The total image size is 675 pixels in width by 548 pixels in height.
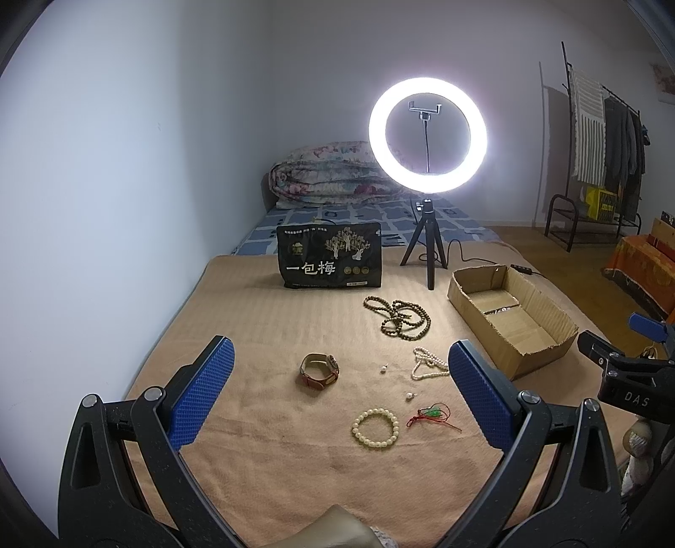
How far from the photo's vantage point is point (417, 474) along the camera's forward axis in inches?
8.57

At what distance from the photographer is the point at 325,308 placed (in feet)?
1.712

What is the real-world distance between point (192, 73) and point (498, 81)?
2.016 meters

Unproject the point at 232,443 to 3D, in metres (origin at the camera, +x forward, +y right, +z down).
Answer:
(0.260, -0.138, 0.232)

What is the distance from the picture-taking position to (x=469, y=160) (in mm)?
468

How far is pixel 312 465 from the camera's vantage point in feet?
0.791

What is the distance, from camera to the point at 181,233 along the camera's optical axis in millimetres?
564

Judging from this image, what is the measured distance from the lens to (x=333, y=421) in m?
0.297

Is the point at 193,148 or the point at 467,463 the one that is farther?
the point at 193,148

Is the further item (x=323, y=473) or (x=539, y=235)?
(x=539, y=235)

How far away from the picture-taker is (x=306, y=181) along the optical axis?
124.3 cm

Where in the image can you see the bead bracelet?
(376, 430)

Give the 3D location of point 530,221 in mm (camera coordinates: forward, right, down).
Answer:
(1834, 1708, -400)

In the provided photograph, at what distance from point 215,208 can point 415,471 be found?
32.79 inches

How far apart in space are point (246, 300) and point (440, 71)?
1867mm

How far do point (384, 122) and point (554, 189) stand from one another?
7.410ft

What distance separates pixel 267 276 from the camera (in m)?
0.647

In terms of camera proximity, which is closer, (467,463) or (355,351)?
(467,463)
